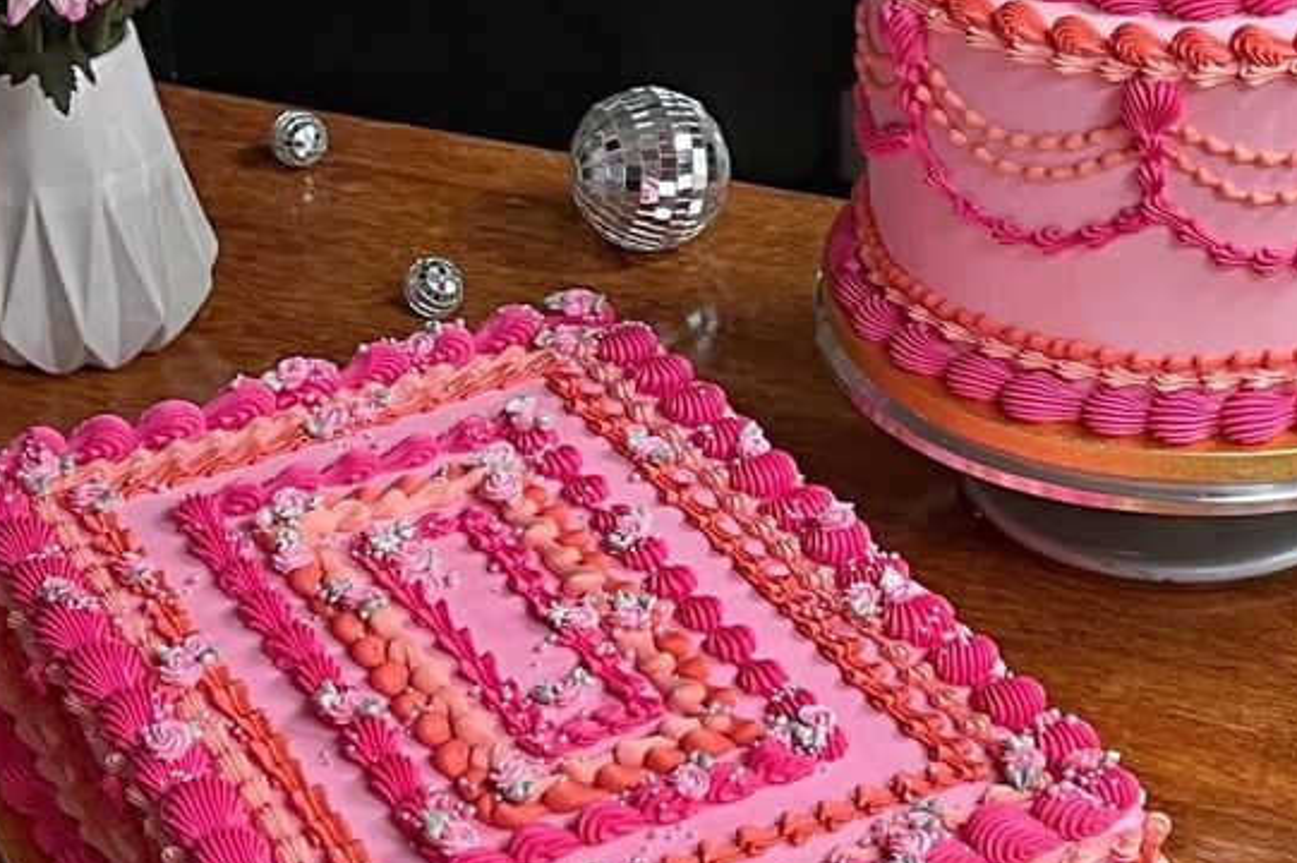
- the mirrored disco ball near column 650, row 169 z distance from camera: 1.539 metres
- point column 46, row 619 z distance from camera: 1.280 metres
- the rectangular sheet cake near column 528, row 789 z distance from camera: 1.220 metres
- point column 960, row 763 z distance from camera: 1.227 metres
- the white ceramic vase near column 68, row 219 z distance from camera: 1.472 metres
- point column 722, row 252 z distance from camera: 1.572 metres
